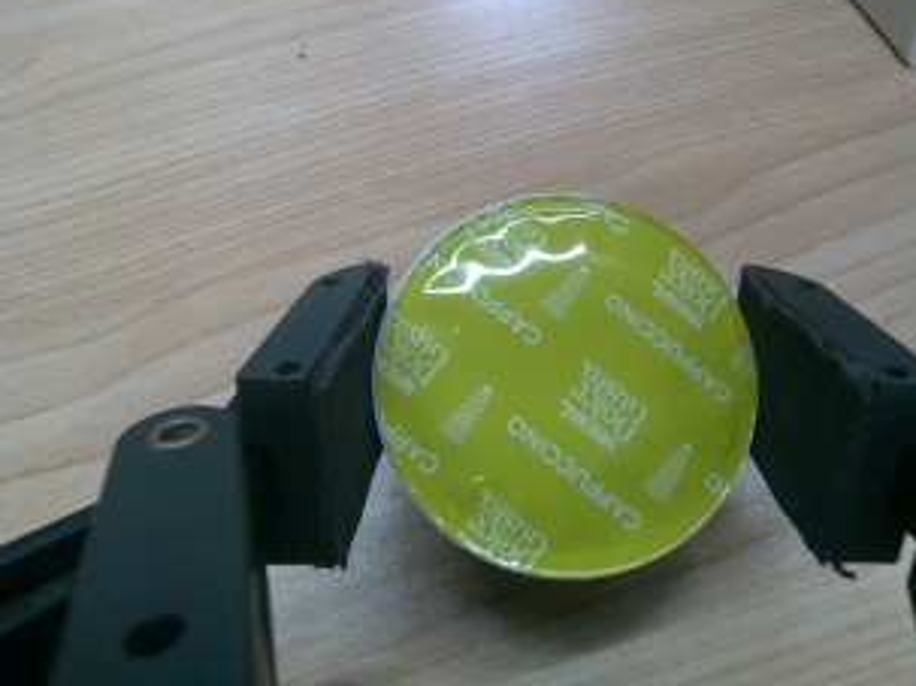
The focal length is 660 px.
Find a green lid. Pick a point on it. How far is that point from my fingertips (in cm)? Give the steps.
Where the fingertips would meet: pixel (549, 295), depth: about 10.8 cm
Green lid: pixel (566, 367), depth: about 8.1 cm
Ahead = object depth - fingertip depth = 8.1 - 10.8 = -2.7 cm
Right of the fingertips: about 0.1 cm
Down from the fingertips: about 1.0 cm
Distance = sqrt(ahead^2 + right^2 + down^2) = sqrt((-2.7)^2 + 0.1^2 + 1.0^2) = 2.9 cm
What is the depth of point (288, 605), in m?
0.11
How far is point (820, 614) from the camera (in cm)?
10.7
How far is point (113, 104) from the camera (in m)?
0.17
